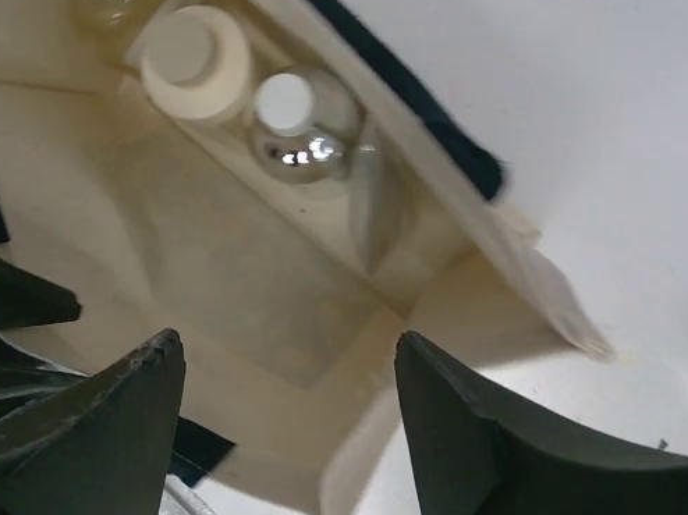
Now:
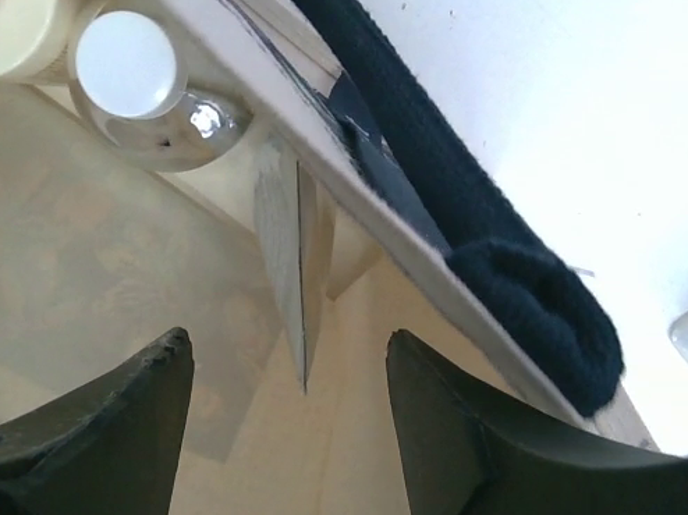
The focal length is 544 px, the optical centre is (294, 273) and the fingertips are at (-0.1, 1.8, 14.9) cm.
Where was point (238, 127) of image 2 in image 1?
[343, 156]
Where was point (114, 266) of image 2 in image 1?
[244, 266]
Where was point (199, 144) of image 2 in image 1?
[315, 164]
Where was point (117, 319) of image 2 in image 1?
[242, 299]
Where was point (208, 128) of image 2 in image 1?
[322, 156]
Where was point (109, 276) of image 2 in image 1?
[240, 271]
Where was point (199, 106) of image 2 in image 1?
[319, 138]
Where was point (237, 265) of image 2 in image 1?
[332, 281]
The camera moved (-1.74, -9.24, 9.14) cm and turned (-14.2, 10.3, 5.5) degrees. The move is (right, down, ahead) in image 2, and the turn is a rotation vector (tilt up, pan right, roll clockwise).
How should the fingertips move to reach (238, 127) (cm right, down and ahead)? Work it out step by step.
Same point in image 1: (343, 156)
Lens distortion: small
Without the rotation = (343, 156) rotated by (14.2, -10.3, -5.5) degrees = (225, 3)
Disparity in y = 3 - 127 = -124 px
Pixels from centre = 3 - 273 = -270 px
Depth = (focal length * move down - pixels from centre * move ahead) / disparity = (544 * (-9.24) - (-270) * 9.14) / (-124) = (-5026.56 - (-2467.8)) / (-124) = -2558.76 / (-124) = 20.6 cm
Right of the camera = (x - centre x) * depth / focal length = (238 - 294) * 20.6 / 544 = -2.1 cm
Down from the camera = (y - centre y) * depth / focal length = (127 - 273) * 20.6 / 544 = -5.5 cm
Offset = (right, down, depth) - fingertips = (-2.1, -5.5, 20.6) - (-0.1, 1.8, 14.9) = (-2.0, -7.3, 5.7) cm
Between the fingers? no
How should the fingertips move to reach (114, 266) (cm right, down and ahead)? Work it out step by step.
Same point in image 1: (244, 266)
Lens distortion: small
Without the rotation = (244, 266) rotated by (14.2, -10.3, -5.5) degrees = (131, 135)
Disparity in y = 135 - 266 = -131 px
Pixels from centre = 135 - 273 = -138 px
Depth = (focal length * move down - pixels from centre * move ahead) / disparity = (544 * (-9.24) - (-138) * 9.14) / (-131) = (-5026.56 - (-1261.32)) / (-131) = -3765.24 / (-131) = 28.7 cm
Right of the camera = (x - centre x) * depth / focal length = (114 - 294) * 28.7 / 544 = -9.5 cm
Down from the camera = (y - centre y) * depth / focal length = (266 - 273) * 28.7 / 544 = -0.4 cm
Offset = (right, down, depth) - fingertips = (-9.5, -0.4, 28.7) - (-0.1, 1.8, 14.9) = (-9.4, -2.2, 13.8) cm
Between the fingers? no
